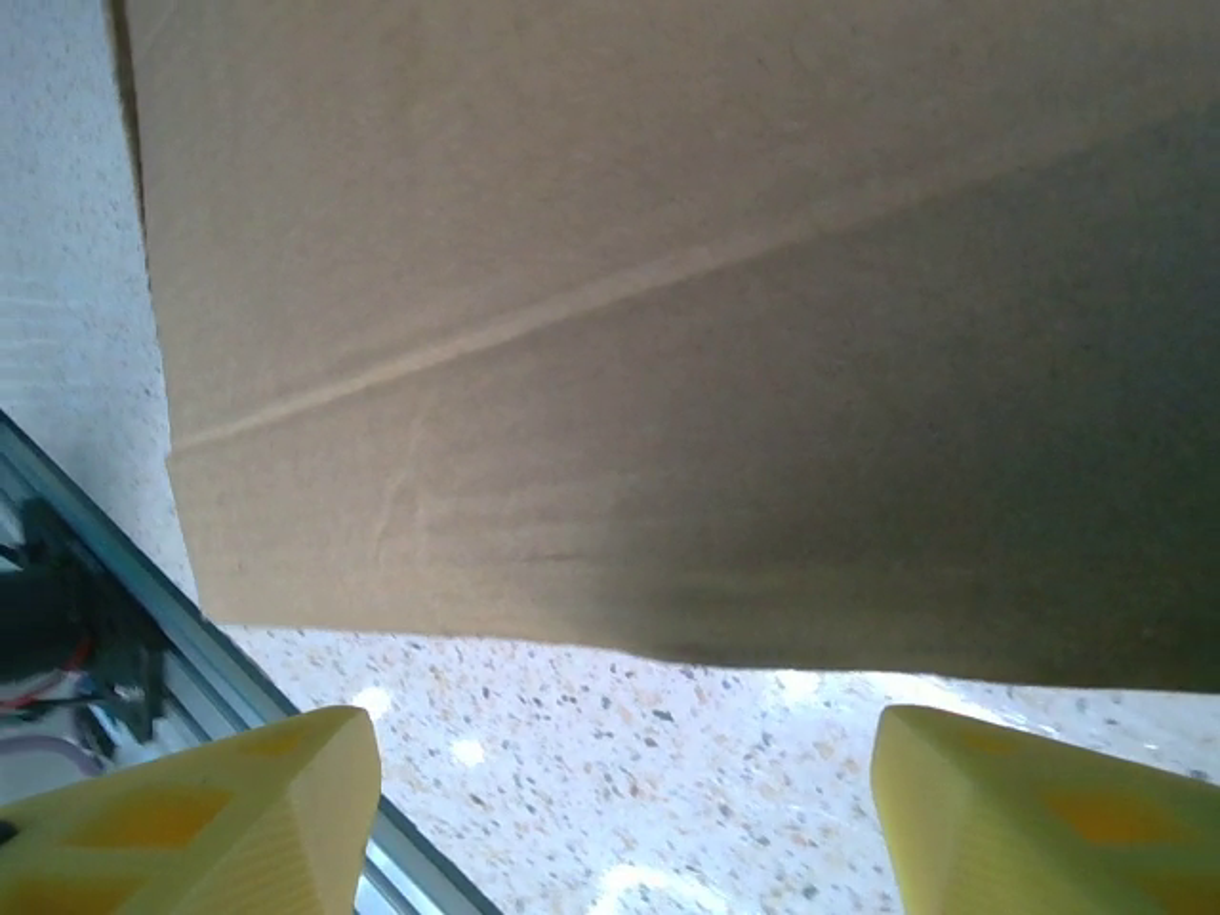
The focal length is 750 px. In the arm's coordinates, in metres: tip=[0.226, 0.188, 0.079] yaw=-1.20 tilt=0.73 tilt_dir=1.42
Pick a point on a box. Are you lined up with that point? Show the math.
Box: at (668, 286)
Where the gripper would land if it went straight down: (840, 605)
Gap right in the image ≈ -0.039 m
Gap up in the image ≈ 0.065 m
Image right, in the arm's axes = (cos(yaw), sin(yaw)) = (cos(-1.20), sin(-1.20)) = (0.362, -0.932)
Image up, in the arm's axes = (-sin(yaw), cos(yaw)) = (0.932, 0.362)
Move = gap right × image right + gap up × image up = -0.039 × (0.362, -0.932) + 0.065 × (0.932, 0.362) = (0.046, 0.060) m
New position = tip + move = (0.226, 0.188) + (0.046, 0.060) = (0.272, 0.248) m
Length of the move = √(0.046² + 0.060²) = 0.076 m
Lined up (within 0.02 m)? 0.076 ≥ 0.02, so no
